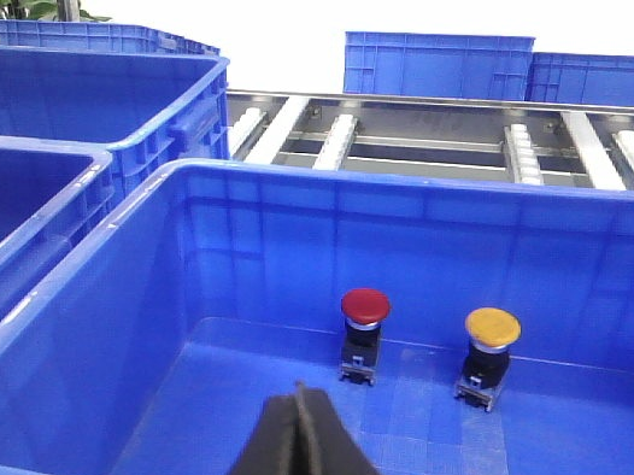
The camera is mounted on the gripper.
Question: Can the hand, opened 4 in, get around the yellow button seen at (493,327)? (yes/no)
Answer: yes

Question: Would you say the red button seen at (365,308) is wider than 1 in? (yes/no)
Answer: yes

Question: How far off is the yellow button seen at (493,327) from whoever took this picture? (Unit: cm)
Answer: About 42.4 cm from the camera.

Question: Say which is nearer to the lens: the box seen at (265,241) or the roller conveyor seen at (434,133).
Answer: The closer one is the box.

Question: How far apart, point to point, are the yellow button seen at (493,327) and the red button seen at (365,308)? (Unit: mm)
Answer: Best guess: 92 mm.

